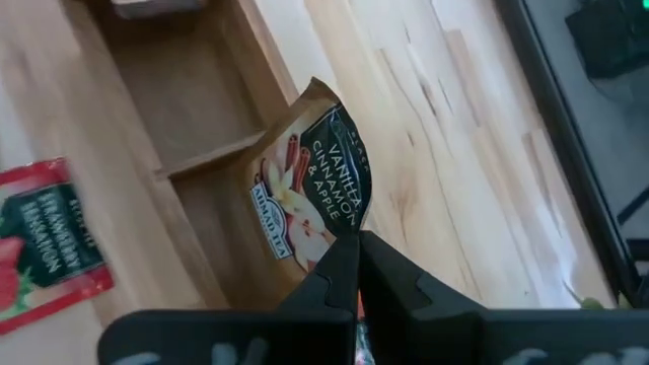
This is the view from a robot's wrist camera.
1. Give the 3D distance separating the pale sachet at pixel (x=309, y=193) and the tray at pixel (x=95, y=142). Report lengths in millimeters.
about 119 mm
2. Depth reading at the tray at pixel (x=95, y=142)? Report lengths in millimeters.
about 162 mm
3. What's the spatial distance between the point at (x=342, y=270) and the point at (x=346, y=119)? Report lengths in millimeters.
about 54 mm
4. Depth estimate for the point at (x=87, y=180), please. Report lengths in millimeters.
about 158 mm
5. whats closer to the camera the point at (x=349, y=89) or the pale sachet at pixel (x=309, y=193)
the pale sachet at pixel (x=309, y=193)
6. Quick one: depth of the point at (x=31, y=219)? Report lengths in millimeters.
about 143 mm
7. Please tell me the depth of the point at (x=482, y=45) as seen from the camera. Report lengths in millimeters.
about 316 mm
